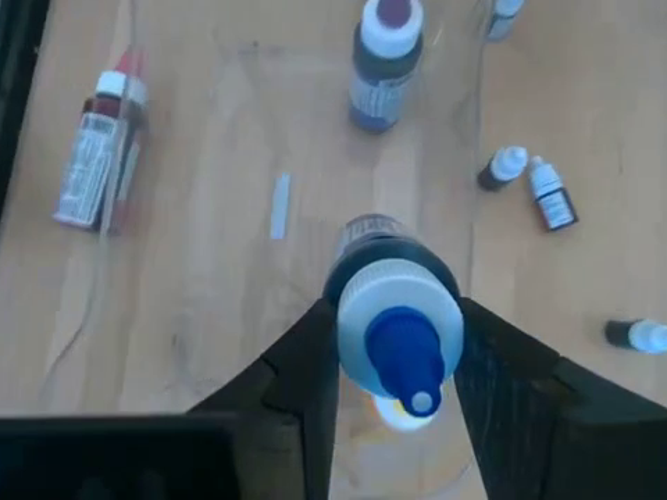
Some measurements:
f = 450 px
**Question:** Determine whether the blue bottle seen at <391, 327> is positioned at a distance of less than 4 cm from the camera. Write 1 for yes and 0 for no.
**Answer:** 0

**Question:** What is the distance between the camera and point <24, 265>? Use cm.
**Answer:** I'd estimate 29.0 cm.

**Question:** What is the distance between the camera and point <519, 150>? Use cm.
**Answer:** Its depth is about 25.0 cm.

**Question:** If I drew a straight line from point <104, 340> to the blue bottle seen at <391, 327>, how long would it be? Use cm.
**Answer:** Around 25.1 cm.

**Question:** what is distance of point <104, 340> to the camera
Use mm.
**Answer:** Around 282 mm.

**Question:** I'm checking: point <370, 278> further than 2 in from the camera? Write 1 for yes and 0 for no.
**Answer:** 1

